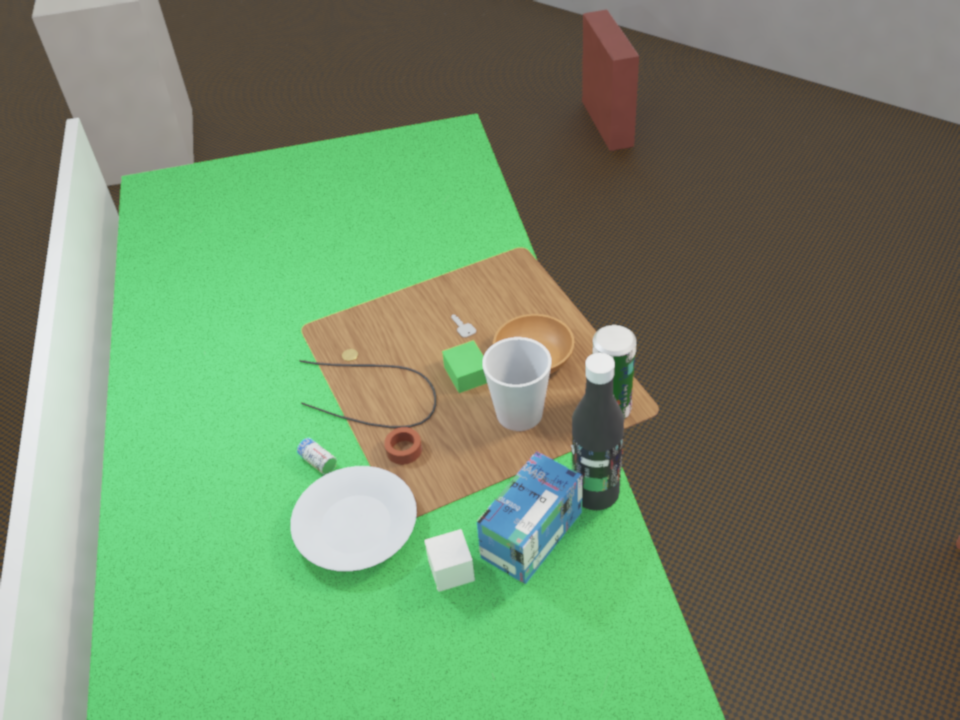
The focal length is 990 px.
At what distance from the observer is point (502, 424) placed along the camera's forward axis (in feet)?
4.314

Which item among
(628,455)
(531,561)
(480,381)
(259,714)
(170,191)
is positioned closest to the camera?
(259,714)

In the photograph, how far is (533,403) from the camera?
126.6 cm

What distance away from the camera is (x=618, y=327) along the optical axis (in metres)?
1.241

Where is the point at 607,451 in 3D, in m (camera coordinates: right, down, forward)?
(0.146, 0.105, 1.134)

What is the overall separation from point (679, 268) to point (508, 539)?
1.781 metres

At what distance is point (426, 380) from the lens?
1379 millimetres

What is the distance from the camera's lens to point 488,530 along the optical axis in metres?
1.119

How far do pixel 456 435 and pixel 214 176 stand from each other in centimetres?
77.0

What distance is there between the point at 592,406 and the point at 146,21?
91.94 inches

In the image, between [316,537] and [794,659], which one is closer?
[316,537]

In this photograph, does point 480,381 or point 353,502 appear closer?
point 353,502

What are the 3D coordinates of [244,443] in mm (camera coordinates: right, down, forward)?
(-316, 112, 1327)

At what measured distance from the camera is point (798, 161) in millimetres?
3056

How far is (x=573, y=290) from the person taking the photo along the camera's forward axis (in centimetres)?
270.9

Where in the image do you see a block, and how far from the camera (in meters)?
(465, 366), 1.353 meters

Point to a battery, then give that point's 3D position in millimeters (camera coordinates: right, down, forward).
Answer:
(317, 456), at (-209, 124, 1271)

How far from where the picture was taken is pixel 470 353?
1370 mm

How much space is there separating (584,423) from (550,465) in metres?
0.086
